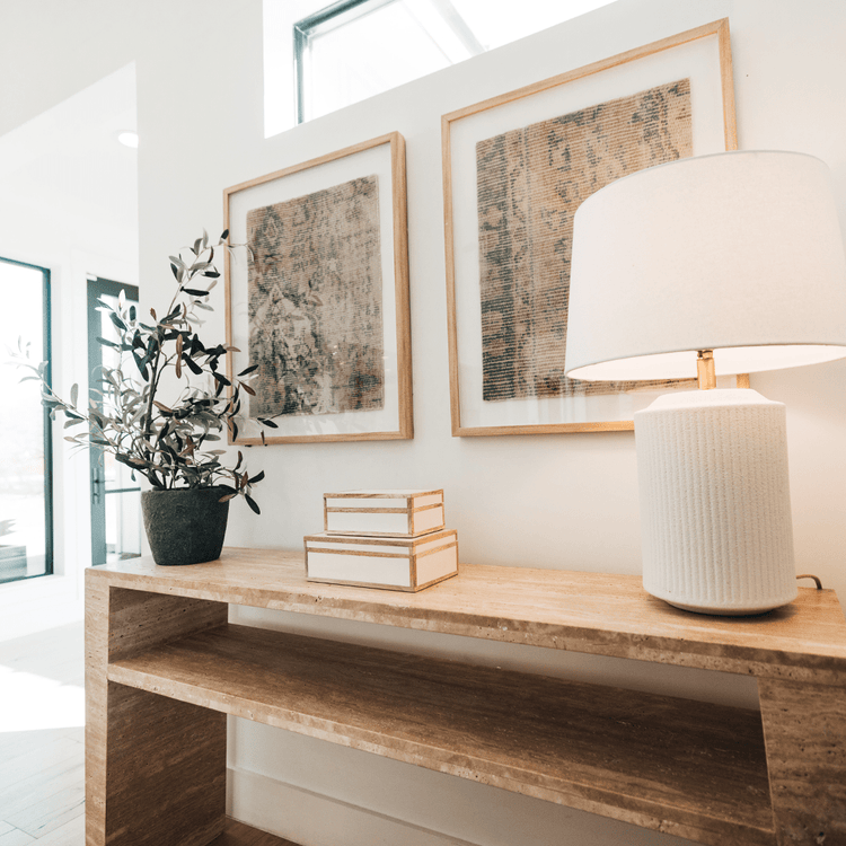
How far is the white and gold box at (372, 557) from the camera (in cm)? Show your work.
Endpoints: (306, 563), (458, 559)
Physical span ~ 28.2 cm
Span in the image = sqrt((458 - 306)**2 + (563 - 559)**2) = 152 px
Focal length ~ 570 px
Depth = focal length * physical span / span in the image = 570 * 28.2 / 152 = 105.8 cm
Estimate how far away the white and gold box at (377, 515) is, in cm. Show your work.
Endpoints: (324, 515), (443, 511)
Physical span ~ 22.5 cm
Span in the image = sqrt((443 - 324)**2 + (515 - 511)**2) = 119 px
Depth = focal length * physical span / span in the image = 570 * 22.5 / 119 = 107.8 cm
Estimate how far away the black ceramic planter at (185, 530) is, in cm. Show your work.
Endpoints: (144, 525), (226, 525)
Physical span ~ 19.5 cm
Span in the image = 226 - 144 = 82 px
Depth = focal length * physical span / span in the image = 570 * 19.5 / 82 = 135.5 cm
